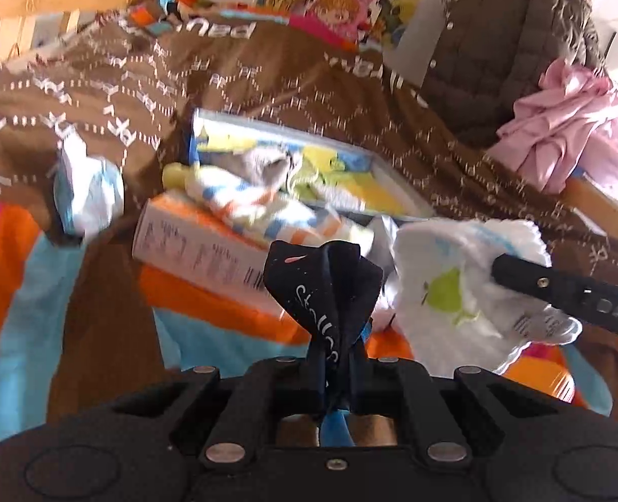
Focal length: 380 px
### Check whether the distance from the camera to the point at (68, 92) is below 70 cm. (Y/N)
Y

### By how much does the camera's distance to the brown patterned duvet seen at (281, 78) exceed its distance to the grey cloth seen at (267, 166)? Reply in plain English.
How much farther the brown patterned duvet seen at (281, 78) is than the grey cloth seen at (267, 166) from the camera: 27.9 cm.

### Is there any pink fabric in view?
Yes, there is.

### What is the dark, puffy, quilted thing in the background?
It looks like a padded jacket or a similar quilted item.

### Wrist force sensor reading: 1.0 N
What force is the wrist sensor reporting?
The wrist sensor is reporting 1.0 N.

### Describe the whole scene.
A black gripper is in front of a brown patterned cover with orange and blue areas. On the cover are an open shallow box and several pieces of fabric, and a black cloth with pale writing is at the gripper. Pink fabric and a dark quilted item are in the background.

